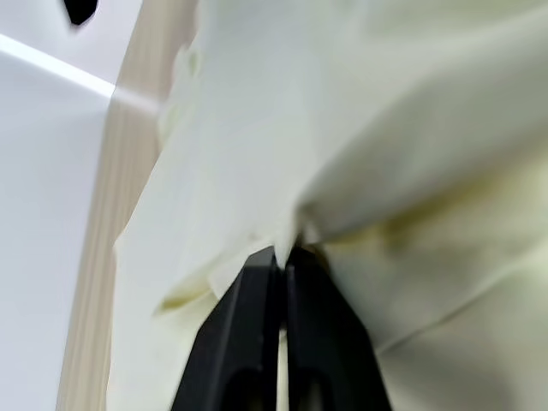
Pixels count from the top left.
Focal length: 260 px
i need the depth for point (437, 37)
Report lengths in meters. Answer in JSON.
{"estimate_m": 0.097}
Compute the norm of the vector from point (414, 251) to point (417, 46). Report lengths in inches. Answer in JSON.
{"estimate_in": 3.1}
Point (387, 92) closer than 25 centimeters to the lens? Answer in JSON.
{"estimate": true}
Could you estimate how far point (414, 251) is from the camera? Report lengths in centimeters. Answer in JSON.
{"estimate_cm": 8.7}
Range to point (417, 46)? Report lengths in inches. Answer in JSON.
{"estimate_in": 4.0}
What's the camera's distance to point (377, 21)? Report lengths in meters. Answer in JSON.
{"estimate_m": 0.118}
